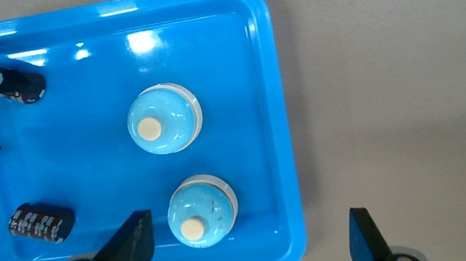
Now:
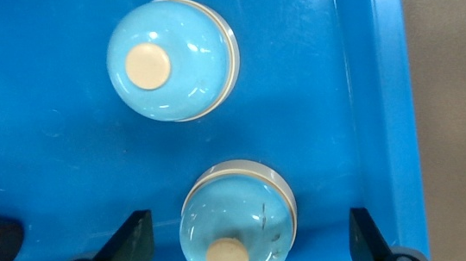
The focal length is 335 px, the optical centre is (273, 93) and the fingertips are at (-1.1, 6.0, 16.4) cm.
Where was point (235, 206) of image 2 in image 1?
[197, 202]
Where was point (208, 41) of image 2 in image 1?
[181, 110]
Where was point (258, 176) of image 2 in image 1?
[211, 184]
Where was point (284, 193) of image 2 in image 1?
[226, 192]
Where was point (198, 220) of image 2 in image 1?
[178, 209]
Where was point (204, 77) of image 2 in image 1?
[181, 129]
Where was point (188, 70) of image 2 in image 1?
[171, 127]
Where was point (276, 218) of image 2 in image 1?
[220, 207]
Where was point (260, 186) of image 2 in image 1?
[211, 190]
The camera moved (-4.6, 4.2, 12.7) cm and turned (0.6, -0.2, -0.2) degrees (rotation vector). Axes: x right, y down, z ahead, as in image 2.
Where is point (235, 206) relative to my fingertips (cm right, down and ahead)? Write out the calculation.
Match in image 1: (197, 202)
Lens distortion: small
Without the rotation = (197, 202) rotated by (-0.6, 0.2, 0.2) degrees = (198, 206)
Parallax in x = 198 - 235 = -37 px
Pixels from centre = 198 - 273 = -75 px
Depth = (focal length * move right - pixels from centre * move ahead) / parallax = (335 * (-4.6) - (-75) * 12.7) / (-37) = (-1541 - (-952.5)) / (-37) = -588.5 / (-37) = 15.9 cm
Right of the camera = (x - centre x) * depth / focal length = (235 - 273) * 15.9 / 335 = -1.8 cm
Down from the camera = (y - centre y) * depth / focal length = (206 - 93) * 15.9 / 335 = 5.4 cm
Offset = (right, down, depth) - fingertips = (-1.8, 5.4, 15.9) - (-1.1, 6.0, 16.4) = (-0.7, -0.6, -0.5) cm
Would the fingertips close on that exact spot? yes
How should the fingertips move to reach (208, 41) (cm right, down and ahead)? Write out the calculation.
Match in image 1: (181, 110)
Lens distortion: small
Without the rotation = (181, 110) rotated by (-0.6, 0.2, 0.2) degrees = (182, 113)
Parallax in y = 113 - 41 = 72 px
Pixels from centre = 113 - 93 = 20 px
Depth = (focal length * move down - pixels from centre * move ahead) / parallax = (335 * 4.2 - 20 * 12.7) / 72 = (1407 - 254) / 72 = 1153 / 72 = 16.0 cm
Right of the camera = (x - centre x) * depth / focal length = (208 - 273) * 16.0 / 335 = -3.1 cm
Down from the camera = (y - centre y) * depth / focal length = (41 - 93) * 16.0 / 335 = -2.5 cm
Offset = (right, down, depth) - fingertips = (-3.1, -2.5, 16.0) - (-1.1, 6.0, 16.4) = (-2.0, -8.5, -0.4) cm
Would the fingertips close on that exact spot? no
